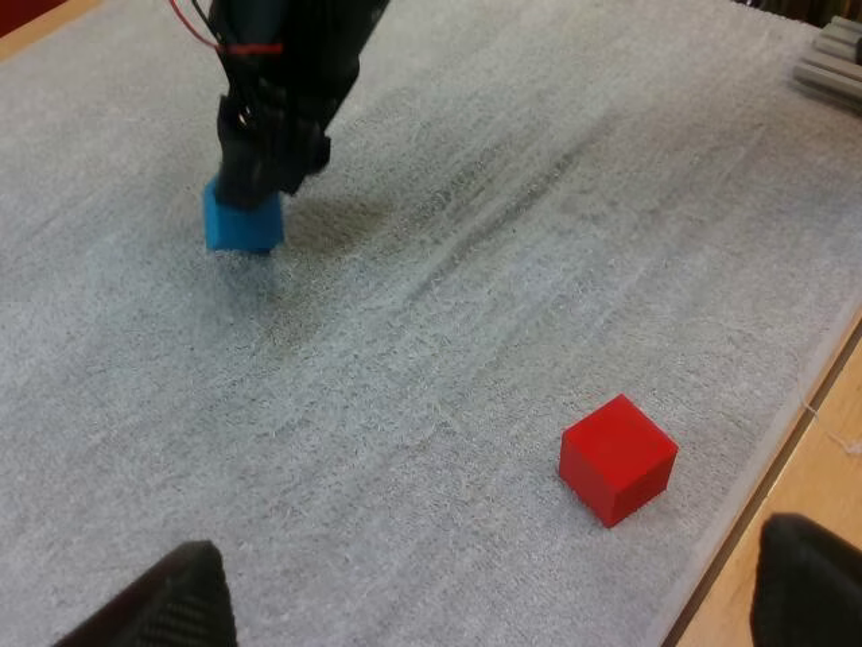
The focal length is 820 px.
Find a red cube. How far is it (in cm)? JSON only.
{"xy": [616, 458], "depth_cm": 38.5}
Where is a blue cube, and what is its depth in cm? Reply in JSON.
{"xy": [243, 223], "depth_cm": 49.7}
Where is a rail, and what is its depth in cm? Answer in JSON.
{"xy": [835, 62], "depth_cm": 60.1}
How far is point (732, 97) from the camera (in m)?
0.607
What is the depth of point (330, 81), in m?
0.399
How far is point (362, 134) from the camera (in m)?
0.605
